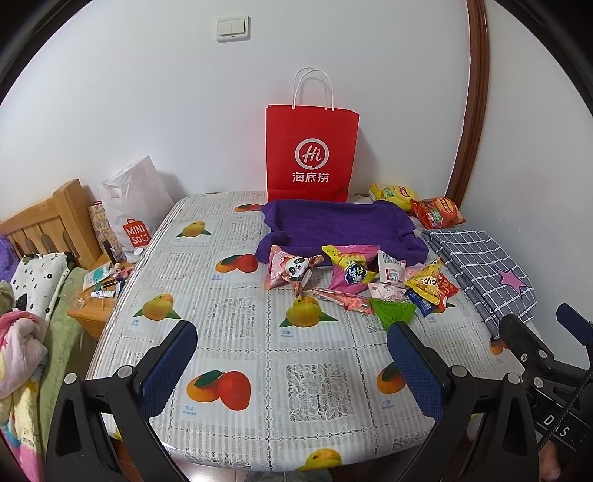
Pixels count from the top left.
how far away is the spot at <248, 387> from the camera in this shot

24.6 cm.

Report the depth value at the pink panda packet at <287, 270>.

35.6 cm.

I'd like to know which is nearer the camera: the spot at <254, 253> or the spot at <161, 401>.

The spot at <161, 401>.

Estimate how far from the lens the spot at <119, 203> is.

50.2 cm.

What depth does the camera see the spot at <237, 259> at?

43.4 cm.

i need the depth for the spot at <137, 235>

58.6 cm.

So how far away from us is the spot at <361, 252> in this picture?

40.0 cm.

